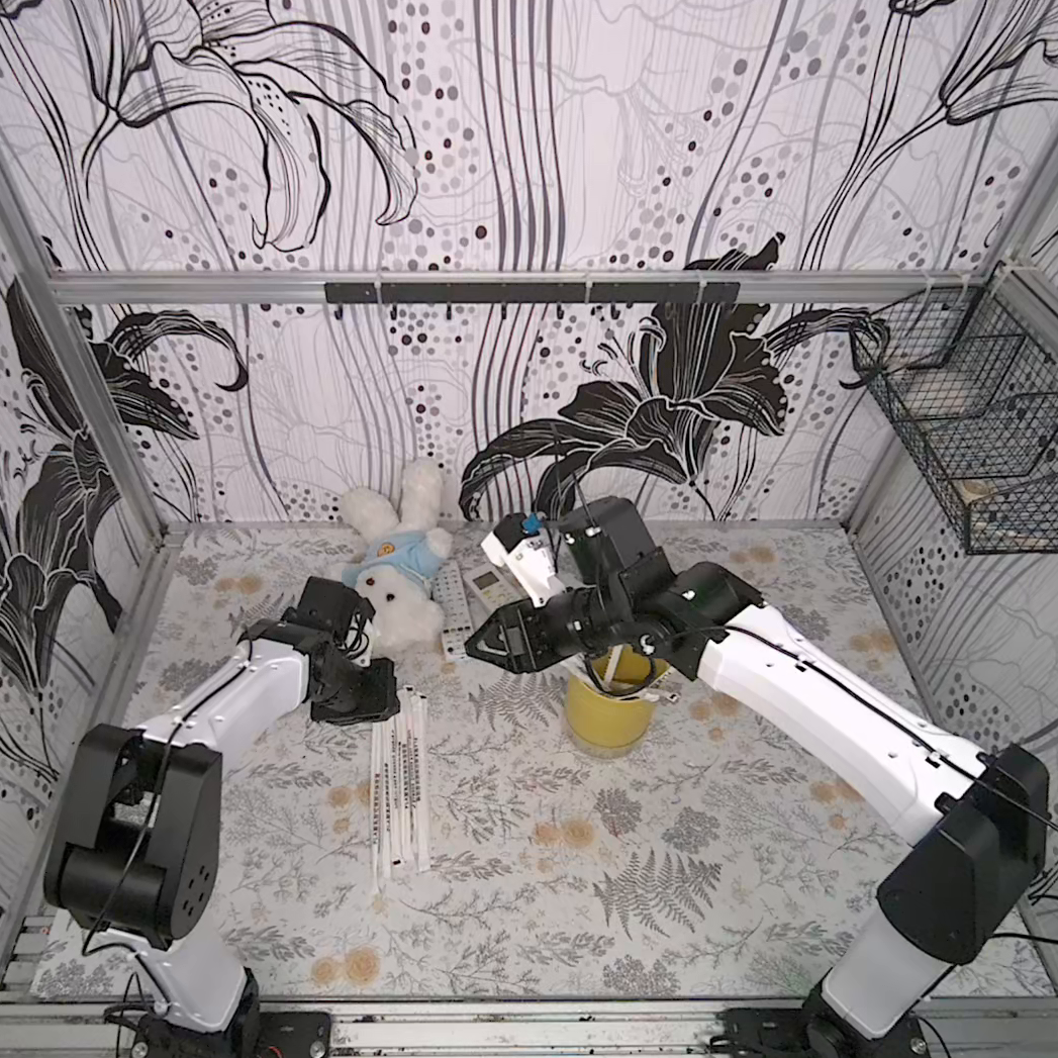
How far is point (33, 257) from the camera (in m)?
0.889
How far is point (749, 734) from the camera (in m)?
0.990
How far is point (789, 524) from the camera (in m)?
1.269
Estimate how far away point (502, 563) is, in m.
0.707
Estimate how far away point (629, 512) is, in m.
0.603
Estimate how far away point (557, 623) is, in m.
0.669
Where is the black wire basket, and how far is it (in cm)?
(1008, 418), 91.0 cm
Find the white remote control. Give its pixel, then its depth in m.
(449, 588), 1.131 m
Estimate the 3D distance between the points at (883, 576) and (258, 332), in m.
1.042
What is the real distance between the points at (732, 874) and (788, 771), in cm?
16.7
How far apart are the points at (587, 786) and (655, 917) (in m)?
0.170
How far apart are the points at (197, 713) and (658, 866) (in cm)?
59.4
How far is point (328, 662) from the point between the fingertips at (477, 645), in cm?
15.4
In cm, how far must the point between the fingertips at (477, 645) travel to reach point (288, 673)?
20.7
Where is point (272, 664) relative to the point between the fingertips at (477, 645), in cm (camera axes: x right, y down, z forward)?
-17.7, 0.7, -13.5
